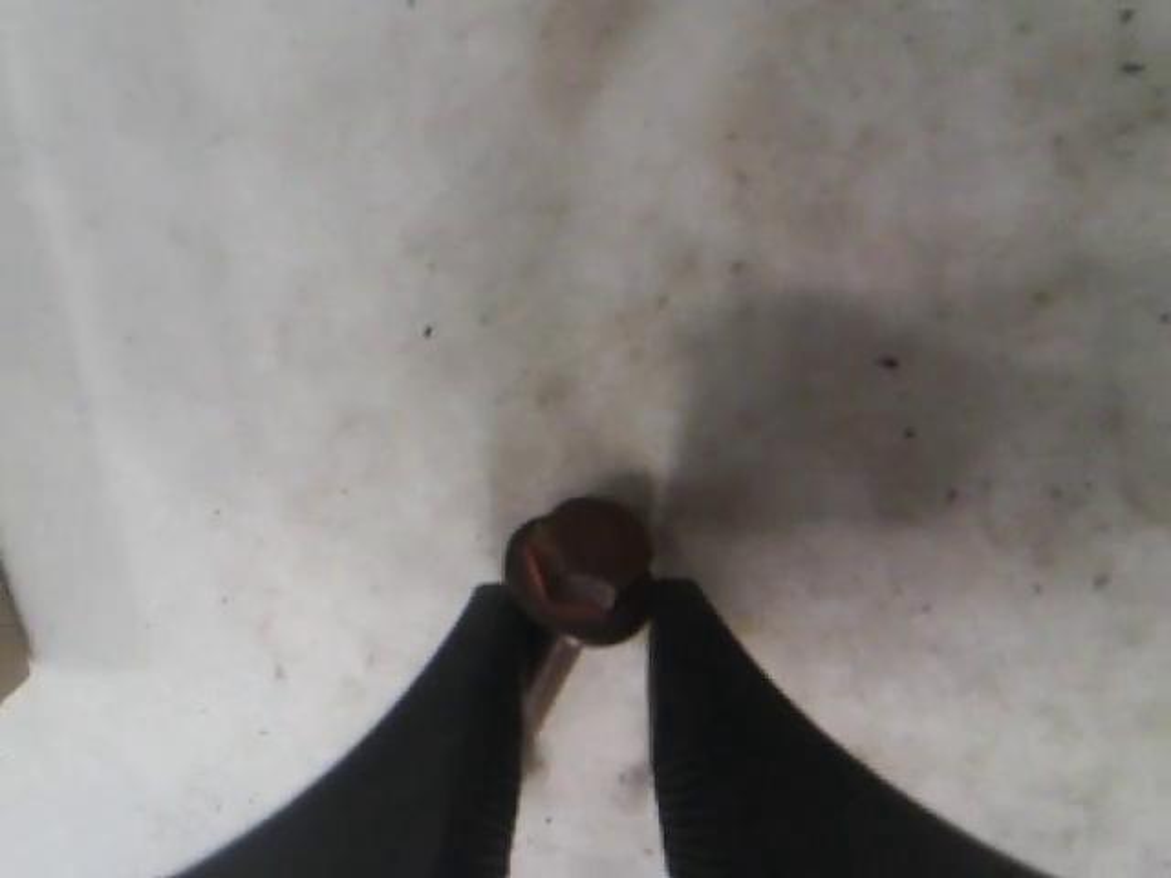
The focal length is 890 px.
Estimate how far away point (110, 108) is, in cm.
11.9
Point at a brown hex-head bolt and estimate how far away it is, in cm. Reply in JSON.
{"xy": [575, 562], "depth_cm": 11.0}
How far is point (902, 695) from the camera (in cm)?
12.7
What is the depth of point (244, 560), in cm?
15.6
